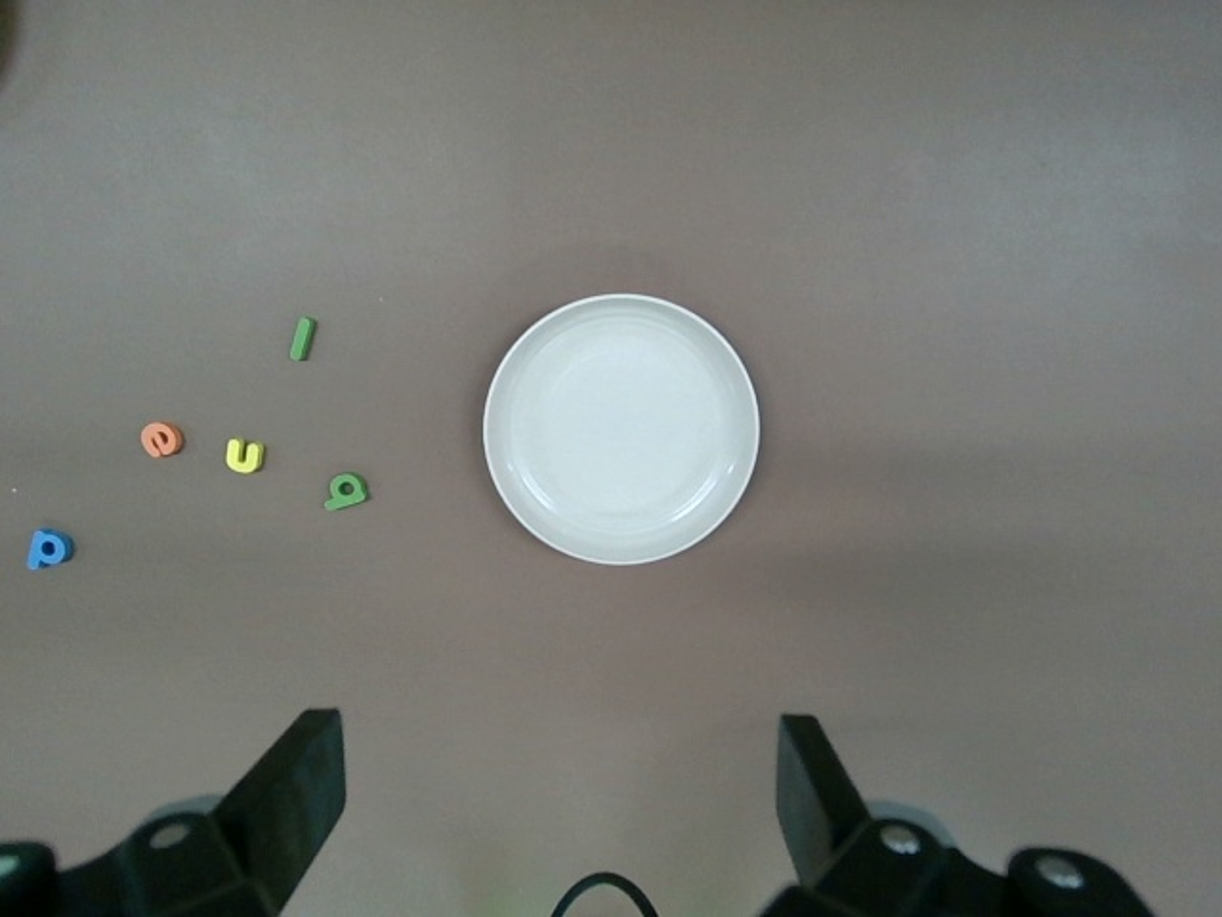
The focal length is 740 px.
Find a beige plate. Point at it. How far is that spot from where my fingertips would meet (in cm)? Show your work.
Where the fingertips would meet: pixel (567, 730), depth ≈ 16.4 cm
Beige plate: pixel (621, 430), depth ≈ 55.2 cm
Ahead = object depth - fingertip depth = 55.2 - 16.4 = 38.8 cm
Right of the fingertips ≈ 1.5 cm
Down from the fingertips ≈ -8.3 cm
Distance = √(ahead² + right² + down²) = √(38.8² + 1.5² + (-8.3)²) = 39.7 cm
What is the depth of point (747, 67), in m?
0.50
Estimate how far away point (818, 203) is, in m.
0.52
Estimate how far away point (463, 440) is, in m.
0.56
